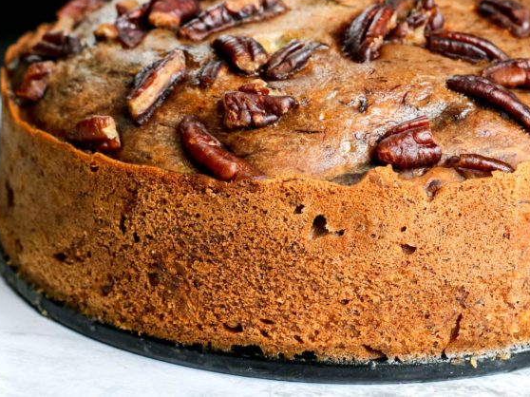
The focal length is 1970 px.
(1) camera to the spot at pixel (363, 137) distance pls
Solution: 512 mm
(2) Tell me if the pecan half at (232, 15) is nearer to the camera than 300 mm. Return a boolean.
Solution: False
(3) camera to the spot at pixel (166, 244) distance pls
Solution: 508 mm
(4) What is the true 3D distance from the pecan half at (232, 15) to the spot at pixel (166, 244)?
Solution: 75 mm
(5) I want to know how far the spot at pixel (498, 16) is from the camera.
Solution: 559 mm
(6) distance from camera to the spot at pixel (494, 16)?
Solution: 560 mm
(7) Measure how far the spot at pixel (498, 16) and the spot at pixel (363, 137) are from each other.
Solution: 69 mm
